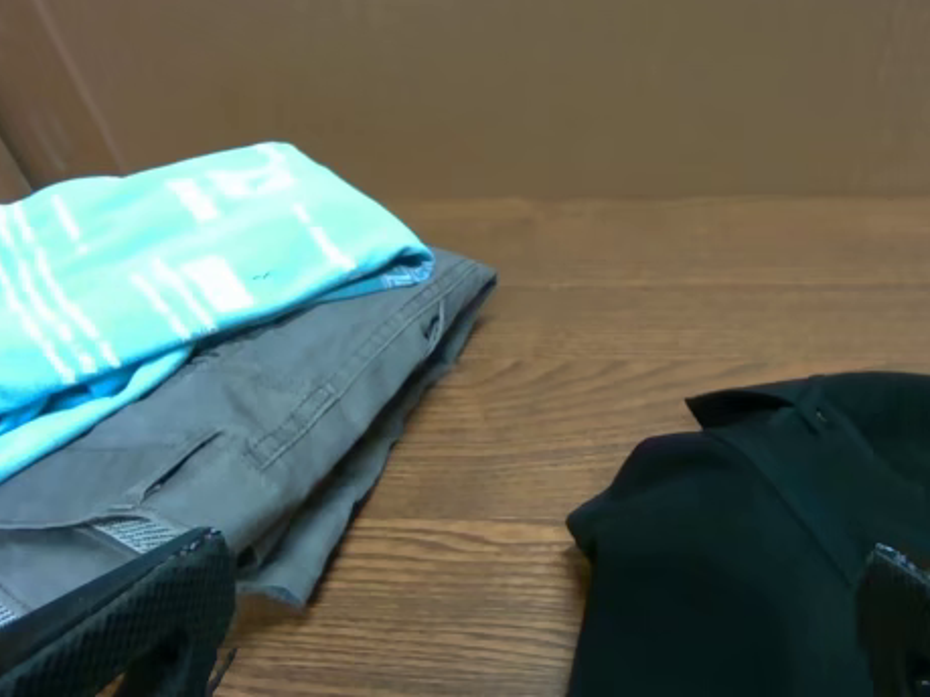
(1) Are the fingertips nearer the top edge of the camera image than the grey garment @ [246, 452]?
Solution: no
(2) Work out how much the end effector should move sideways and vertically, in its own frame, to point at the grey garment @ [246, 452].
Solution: 0.112 m to the left, 0.074 m down
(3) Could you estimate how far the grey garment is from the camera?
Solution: approximately 0.242 m
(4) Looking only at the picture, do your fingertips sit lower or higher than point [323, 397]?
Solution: lower
